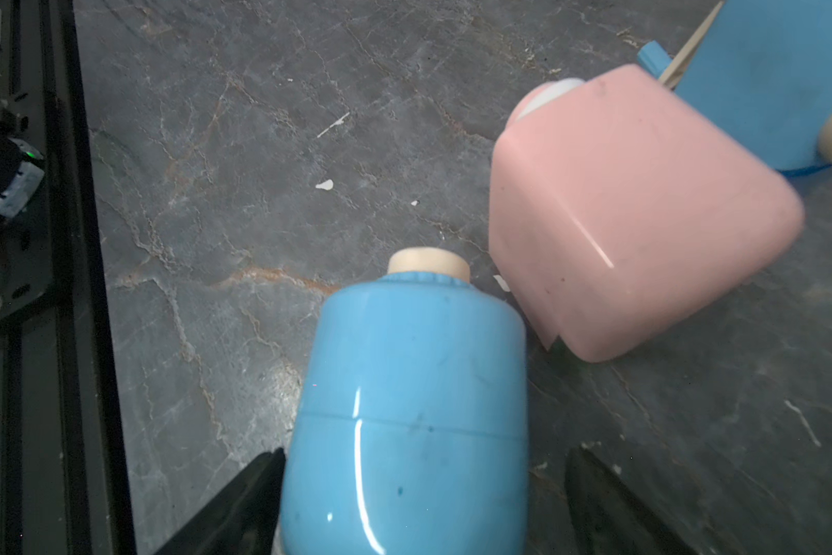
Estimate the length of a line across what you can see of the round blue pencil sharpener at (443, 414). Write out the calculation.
Actual size ≈ 5.1 cm
Opposite edges: (297, 414), (527, 414)
Size in pixels = 527 - 297 = 230 px
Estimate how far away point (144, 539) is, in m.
0.14
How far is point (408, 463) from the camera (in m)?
0.06
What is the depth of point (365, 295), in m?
0.08
